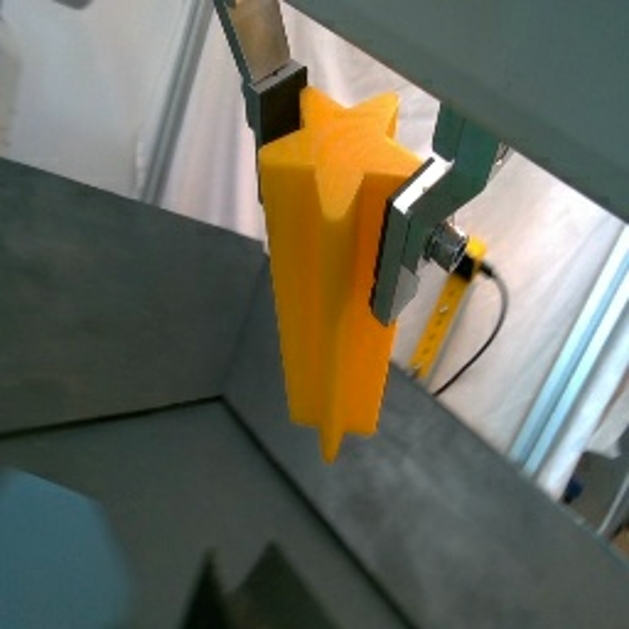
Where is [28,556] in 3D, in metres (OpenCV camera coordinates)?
(-0.100, 0.064, 0.136)

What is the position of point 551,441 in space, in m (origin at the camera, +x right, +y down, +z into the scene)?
(0.339, 0.129, 0.529)

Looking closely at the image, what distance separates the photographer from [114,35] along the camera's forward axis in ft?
2.866

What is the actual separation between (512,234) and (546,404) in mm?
197

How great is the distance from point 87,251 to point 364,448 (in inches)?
15.30

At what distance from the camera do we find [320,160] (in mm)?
120

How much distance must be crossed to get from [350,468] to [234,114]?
0.673 meters

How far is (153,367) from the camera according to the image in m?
0.486

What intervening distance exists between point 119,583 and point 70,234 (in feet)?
1.212

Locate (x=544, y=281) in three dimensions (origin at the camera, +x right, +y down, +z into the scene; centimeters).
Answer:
(35.2, -4.0, 56.6)

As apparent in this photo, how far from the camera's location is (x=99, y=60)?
86.8 centimetres

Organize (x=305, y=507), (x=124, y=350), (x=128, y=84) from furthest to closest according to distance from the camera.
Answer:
(x=128, y=84) → (x=305, y=507) → (x=124, y=350)

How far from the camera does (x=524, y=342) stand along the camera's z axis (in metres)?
0.575

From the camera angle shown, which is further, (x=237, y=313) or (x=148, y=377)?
(x=237, y=313)

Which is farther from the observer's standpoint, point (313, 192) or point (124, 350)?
point (124, 350)

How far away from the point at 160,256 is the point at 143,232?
1.27 inches

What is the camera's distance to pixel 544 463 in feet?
1.737

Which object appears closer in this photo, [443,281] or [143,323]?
[143,323]

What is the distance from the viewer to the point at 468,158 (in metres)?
0.088

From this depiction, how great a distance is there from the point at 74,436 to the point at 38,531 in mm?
291

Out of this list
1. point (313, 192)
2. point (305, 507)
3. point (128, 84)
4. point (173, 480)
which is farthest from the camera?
point (128, 84)

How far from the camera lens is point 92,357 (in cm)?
42.4

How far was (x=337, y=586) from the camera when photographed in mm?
422
